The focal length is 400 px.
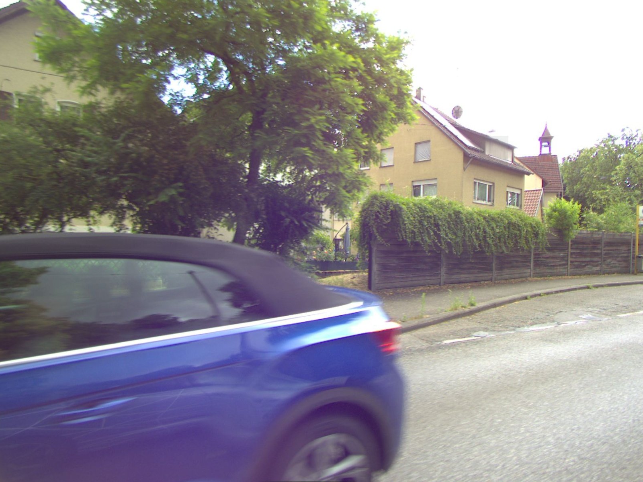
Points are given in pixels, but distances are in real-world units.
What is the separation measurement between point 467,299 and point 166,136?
6.91 meters

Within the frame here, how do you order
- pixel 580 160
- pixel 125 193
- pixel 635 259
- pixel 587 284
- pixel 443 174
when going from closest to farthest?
pixel 125 193 < pixel 587 284 < pixel 635 259 < pixel 443 174 < pixel 580 160

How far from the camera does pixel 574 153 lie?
70066mm

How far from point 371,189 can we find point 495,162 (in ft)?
66.9

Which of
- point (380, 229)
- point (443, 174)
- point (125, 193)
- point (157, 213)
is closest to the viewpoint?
point (125, 193)

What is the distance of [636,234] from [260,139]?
79.3ft

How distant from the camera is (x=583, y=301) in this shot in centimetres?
1052

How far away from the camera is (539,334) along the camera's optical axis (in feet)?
22.2

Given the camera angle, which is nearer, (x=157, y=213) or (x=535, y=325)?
(x=157, y=213)

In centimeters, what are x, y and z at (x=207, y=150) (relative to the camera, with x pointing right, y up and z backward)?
(-211, 160, -724)

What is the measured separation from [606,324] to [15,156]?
409 inches

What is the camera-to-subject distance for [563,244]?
1799 centimetres

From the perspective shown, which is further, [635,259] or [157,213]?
[635,259]

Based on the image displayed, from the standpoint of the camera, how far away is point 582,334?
695cm

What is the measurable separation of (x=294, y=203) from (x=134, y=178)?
3.61 m

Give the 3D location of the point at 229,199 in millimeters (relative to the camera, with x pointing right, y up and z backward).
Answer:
(-1636, 704, -6956)

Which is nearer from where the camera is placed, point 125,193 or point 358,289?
point 358,289

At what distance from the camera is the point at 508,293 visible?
10.5 metres

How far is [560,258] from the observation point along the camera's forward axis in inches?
700

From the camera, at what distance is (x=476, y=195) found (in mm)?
27088

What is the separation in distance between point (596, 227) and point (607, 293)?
8.89 meters

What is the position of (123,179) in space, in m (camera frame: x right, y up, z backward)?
(-2.91, 0.87, -5.75)

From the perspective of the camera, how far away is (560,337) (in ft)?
22.1
